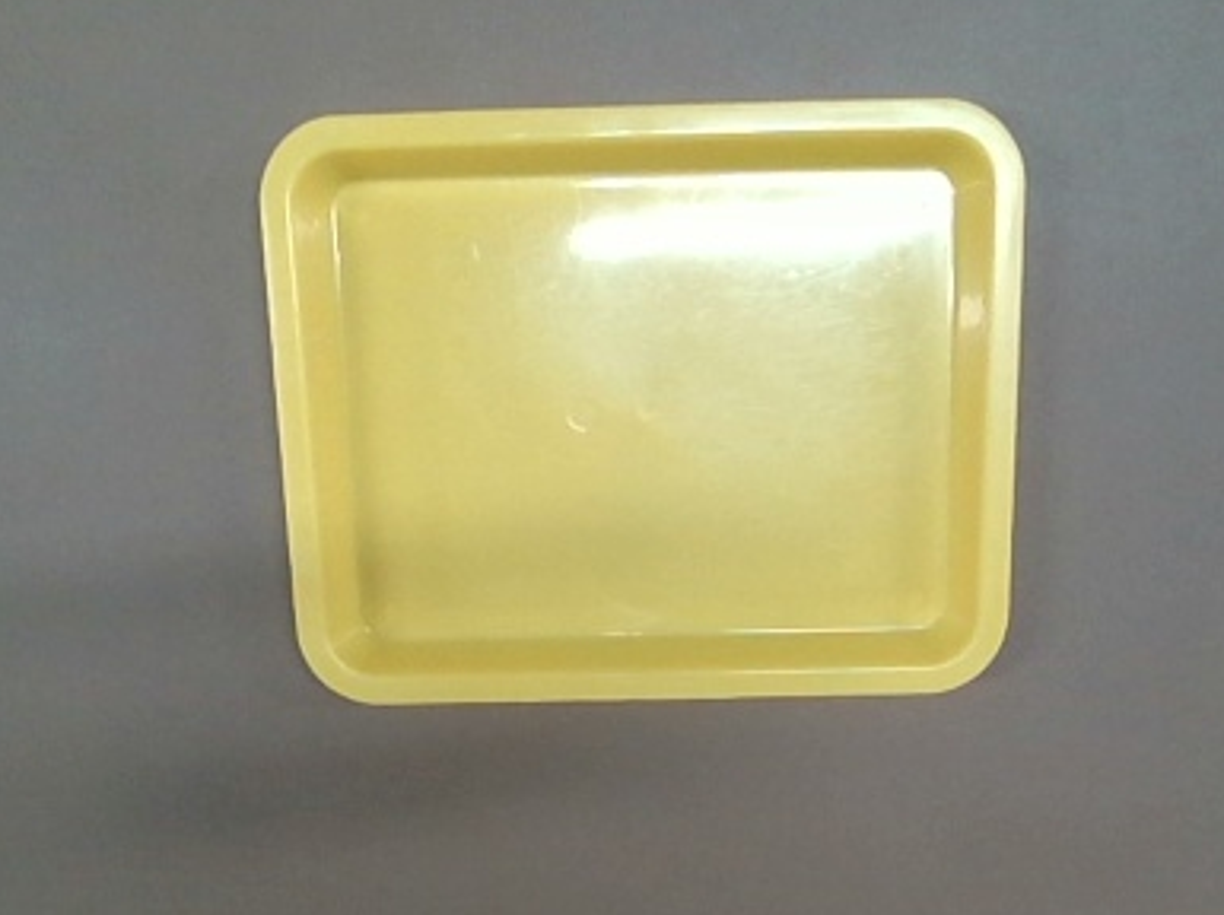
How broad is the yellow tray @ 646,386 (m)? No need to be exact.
0.33 m
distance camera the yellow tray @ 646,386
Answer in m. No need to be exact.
0.57 m
